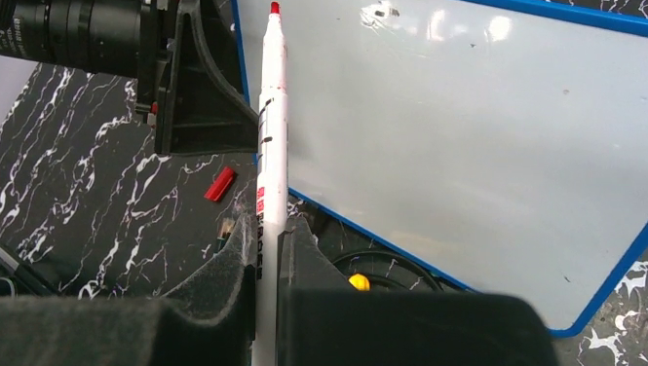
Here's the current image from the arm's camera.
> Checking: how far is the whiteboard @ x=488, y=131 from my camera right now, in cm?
~24.0 centimeters
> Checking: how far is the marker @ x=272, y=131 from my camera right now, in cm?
~13.6 centimeters
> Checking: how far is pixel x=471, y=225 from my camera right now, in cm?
~28.8 centimeters
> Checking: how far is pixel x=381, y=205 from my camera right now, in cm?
~33.6 centimeters
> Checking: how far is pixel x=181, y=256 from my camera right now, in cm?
~45.7 centimeters
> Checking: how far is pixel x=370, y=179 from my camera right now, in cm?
~32.8 centimeters
